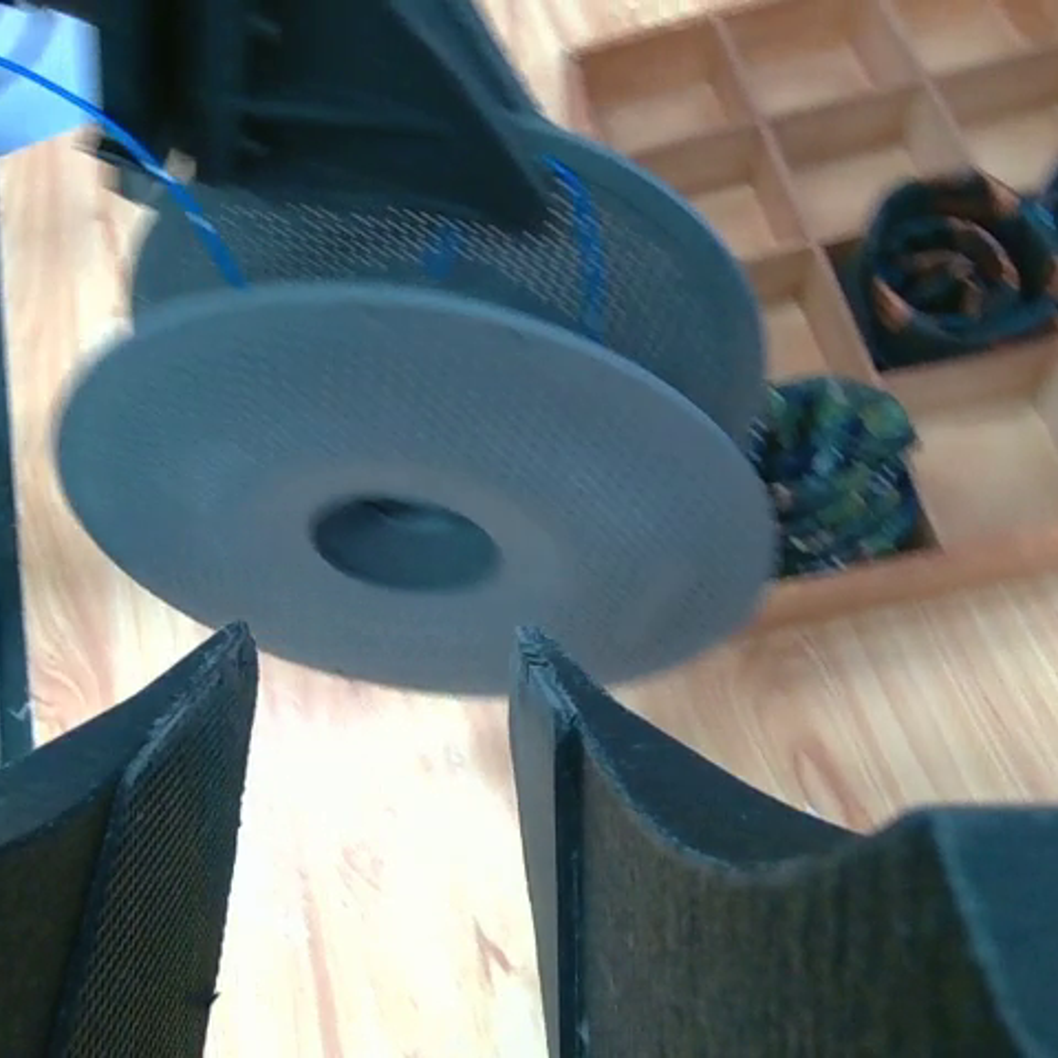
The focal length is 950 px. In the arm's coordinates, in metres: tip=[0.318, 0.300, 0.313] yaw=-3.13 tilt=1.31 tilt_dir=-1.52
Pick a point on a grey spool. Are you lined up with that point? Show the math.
Grey spool: pixel (375, 468)
Where the gripper would land if lowered vertically: (532, 855)
Offset right in the image ≈ -0.016 m
Offset up in the image ≈ 0.065 m
Image right, in the arm's axes = (cos(yaw), sin(yaw)) = (cos(-3.13), sin(-3.13)) = (-1.000, -0.012)
Image up, in the arm's axes = (-sin(yaw), cos(yaw)) = (0.012, -1.000)
Move = offset right * image right + offset up * image up = -0.016 * (-1.000, -0.012) + 0.065 * (0.012, -1.000) = (0.017, -0.065) m
Target = tip + move = (0.318, 0.300) + (0.017, -0.065) = (0.335, 0.235) m
Distance to move = sqrt(0.017^2 + (-0.065)^2) = 0.067 m
Lined up (within 0.02 m)? 0.067 >= 0.02, so no
